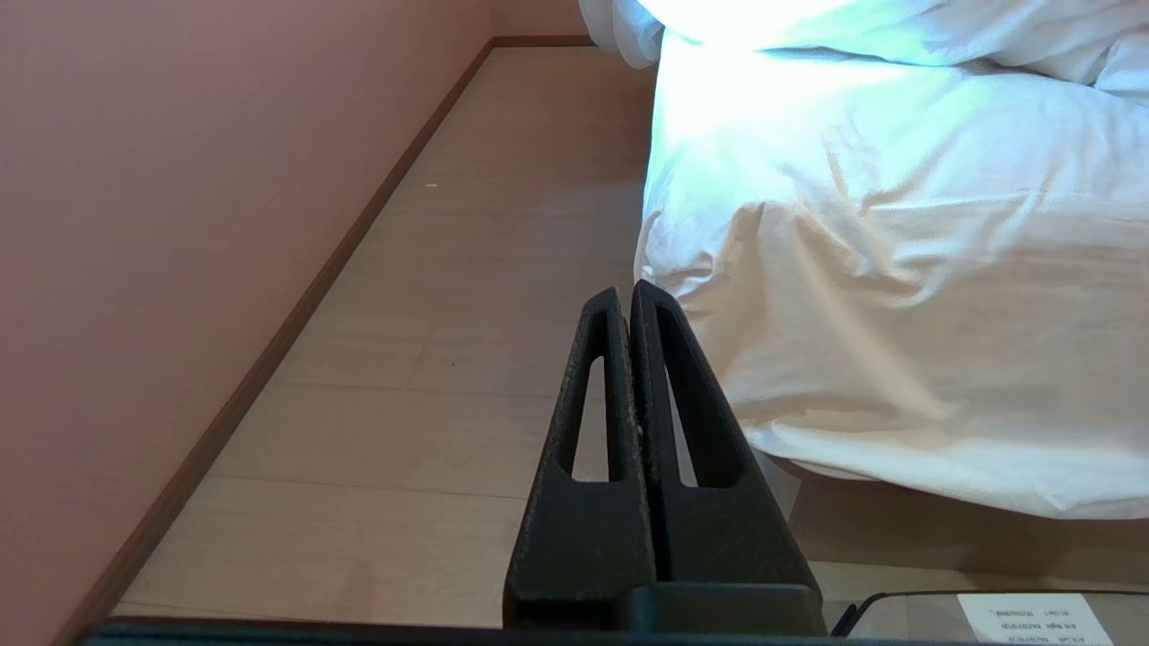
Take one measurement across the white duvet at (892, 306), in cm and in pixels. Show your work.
Actual span ≈ 35.2 cm
Edge pixels: (892, 63), (892, 482)
Apparent span = 482 - 63 = 419 px
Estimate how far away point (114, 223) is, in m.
0.735
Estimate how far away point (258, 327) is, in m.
1.023
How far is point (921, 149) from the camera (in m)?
0.426
